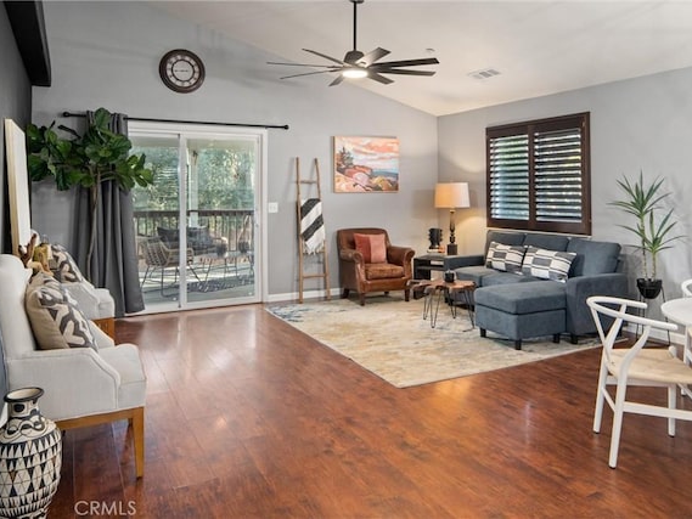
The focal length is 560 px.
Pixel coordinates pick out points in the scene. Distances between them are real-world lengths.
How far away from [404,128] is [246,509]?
6.58m

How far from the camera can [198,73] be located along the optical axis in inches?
267

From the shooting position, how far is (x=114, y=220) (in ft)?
20.6

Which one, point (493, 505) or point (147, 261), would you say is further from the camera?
point (147, 261)

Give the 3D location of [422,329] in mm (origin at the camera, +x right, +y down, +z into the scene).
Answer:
(777, 714, 5687)

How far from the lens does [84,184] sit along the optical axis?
5942 mm

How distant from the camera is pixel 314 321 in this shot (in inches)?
245

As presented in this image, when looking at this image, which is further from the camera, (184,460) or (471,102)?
(471,102)

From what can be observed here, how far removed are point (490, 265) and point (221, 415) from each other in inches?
160

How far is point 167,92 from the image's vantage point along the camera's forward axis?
21.8ft

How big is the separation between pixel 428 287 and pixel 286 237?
2.44m

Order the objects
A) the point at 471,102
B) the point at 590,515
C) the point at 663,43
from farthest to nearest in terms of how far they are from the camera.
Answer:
the point at 471,102 > the point at 663,43 > the point at 590,515

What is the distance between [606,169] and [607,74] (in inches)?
37.4

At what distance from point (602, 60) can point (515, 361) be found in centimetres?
301

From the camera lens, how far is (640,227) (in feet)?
17.2

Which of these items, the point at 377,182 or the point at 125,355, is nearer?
the point at 125,355

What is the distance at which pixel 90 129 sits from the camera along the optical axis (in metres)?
6.00

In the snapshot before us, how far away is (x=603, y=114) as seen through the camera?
228 inches

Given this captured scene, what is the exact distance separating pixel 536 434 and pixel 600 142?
3.83 m

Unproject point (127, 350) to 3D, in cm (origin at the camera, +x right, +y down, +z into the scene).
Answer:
(-123, 51, 320)

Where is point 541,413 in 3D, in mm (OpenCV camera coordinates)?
(1219, 961, 3475)

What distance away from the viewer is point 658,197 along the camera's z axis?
5.32 meters

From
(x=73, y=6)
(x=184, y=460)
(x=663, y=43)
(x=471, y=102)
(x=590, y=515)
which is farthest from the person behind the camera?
(x=471, y=102)
